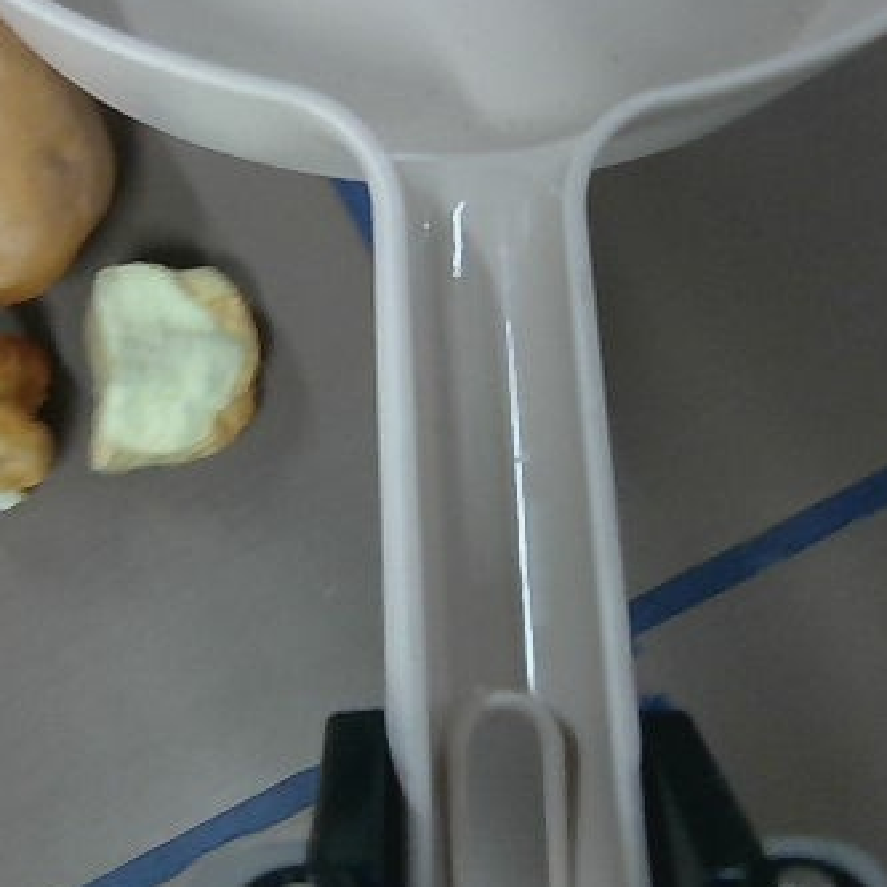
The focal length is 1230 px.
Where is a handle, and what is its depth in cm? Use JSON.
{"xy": [515, 741], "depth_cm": 14.5}
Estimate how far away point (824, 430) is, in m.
0.366
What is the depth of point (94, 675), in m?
0.371
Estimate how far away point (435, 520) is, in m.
0.155
